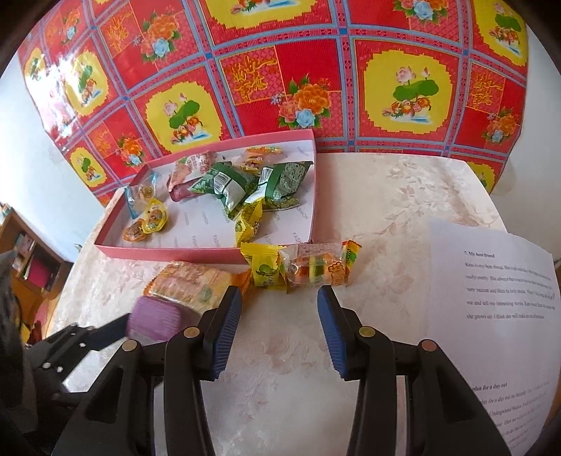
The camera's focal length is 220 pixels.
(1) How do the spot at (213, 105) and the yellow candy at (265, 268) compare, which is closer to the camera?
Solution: The yellow candy at (265, 268)
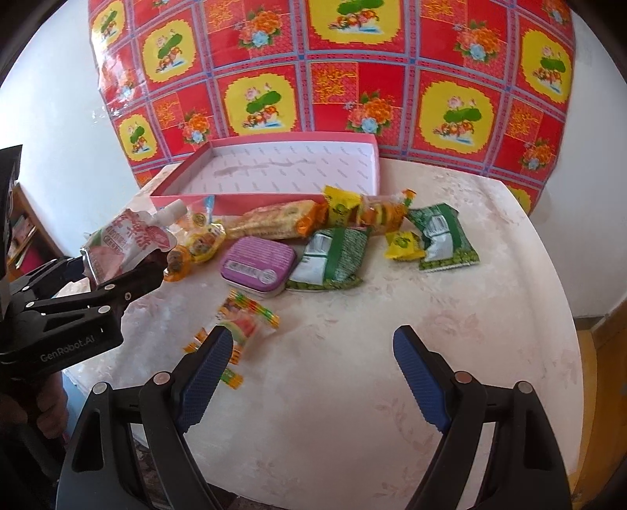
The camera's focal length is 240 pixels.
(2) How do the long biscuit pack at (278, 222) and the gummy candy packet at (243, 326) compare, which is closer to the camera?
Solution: The gummy candy packet
